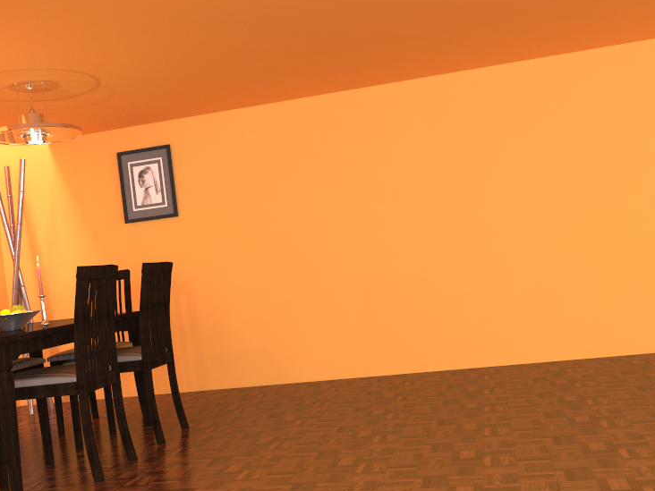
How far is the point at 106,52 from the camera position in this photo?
340 cm

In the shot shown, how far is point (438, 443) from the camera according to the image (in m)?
2.90

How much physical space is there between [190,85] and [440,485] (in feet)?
8.50

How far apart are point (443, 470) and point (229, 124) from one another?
116 inches

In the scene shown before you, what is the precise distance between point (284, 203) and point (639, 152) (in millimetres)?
2034

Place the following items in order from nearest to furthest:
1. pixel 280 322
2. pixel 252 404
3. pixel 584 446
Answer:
pixel 584 446, pixel 252 404, pixel 280 322

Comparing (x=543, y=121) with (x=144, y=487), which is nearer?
(x=144, y=487)

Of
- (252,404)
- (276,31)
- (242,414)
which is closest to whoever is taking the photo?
(276,31)

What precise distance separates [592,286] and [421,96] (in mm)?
1461

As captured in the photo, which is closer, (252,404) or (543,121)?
(252,404)

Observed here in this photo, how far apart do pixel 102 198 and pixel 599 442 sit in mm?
3501

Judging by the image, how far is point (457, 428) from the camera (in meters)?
3.10

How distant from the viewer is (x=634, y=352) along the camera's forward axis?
14.6 ft

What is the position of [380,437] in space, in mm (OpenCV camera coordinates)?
(208, 753, 3094)

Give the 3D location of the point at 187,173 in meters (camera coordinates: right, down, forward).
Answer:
(-0.88, -0.45, 4.96)

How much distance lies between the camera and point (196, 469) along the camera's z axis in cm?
290

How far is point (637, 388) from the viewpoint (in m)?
3.50

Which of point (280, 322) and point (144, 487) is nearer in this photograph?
point (144, 487)

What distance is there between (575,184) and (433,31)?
136 cm

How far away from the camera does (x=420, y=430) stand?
10.3ft

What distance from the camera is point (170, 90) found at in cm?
422

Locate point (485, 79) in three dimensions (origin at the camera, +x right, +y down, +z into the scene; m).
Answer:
(0.90, -0.95, 4.61)

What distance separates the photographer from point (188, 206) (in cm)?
496
